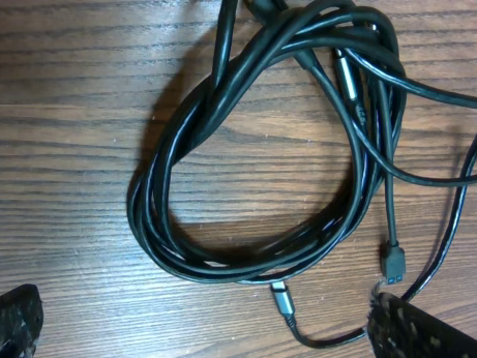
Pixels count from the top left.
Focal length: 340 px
the small plug at pixel (393,269) distance from fingertips: 183 mm
